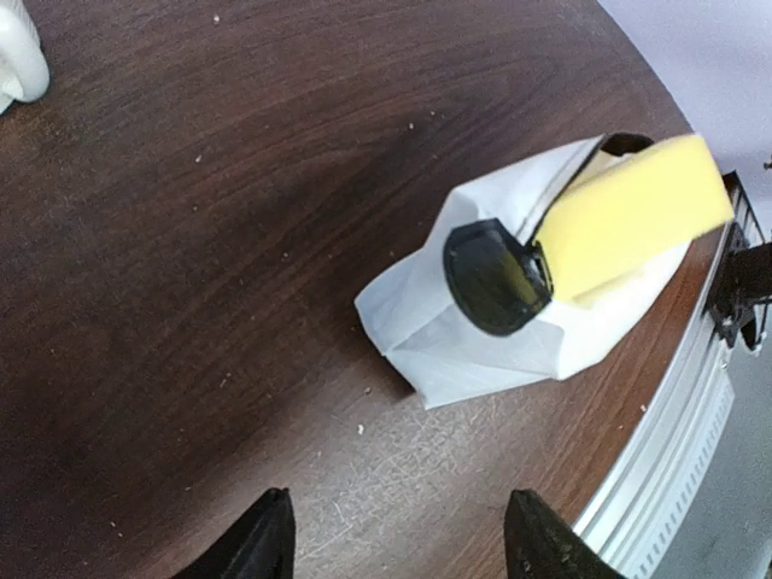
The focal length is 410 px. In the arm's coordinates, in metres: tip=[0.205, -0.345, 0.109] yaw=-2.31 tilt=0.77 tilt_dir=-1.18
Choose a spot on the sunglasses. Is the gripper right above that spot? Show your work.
Sunglasses: at (495, 278)
Where the gripper would land: (321, 461)
Offset right in the image: about 0.022 m
Offset up in the image: about 0.061 m
Image right, in the arm's axes = (cos(yaw), sin(yaw)) = (cos(-2.31), sin(-2.31)) = (-0.674, -0.739)
Image up, in the arm's axes = (-sin(yaw), cos(yaw)) = (0.739, -0.674)
Move = offset right * image right + offset up * image up = 0.022 * (-0.674, -0.739) + 0.061 * (0.739, -0.674) = (0.030, -0.057) m
Goal = tip + move = (0.205, -0.345) + (0.030, -0.057) = (0.235, -0.402) m
Length of the move = sqrt(0.030^2 + (-0.057)^2) = 0.064 m
Lined up (within 0.02 m)? 0.064 >= 0.02, so no
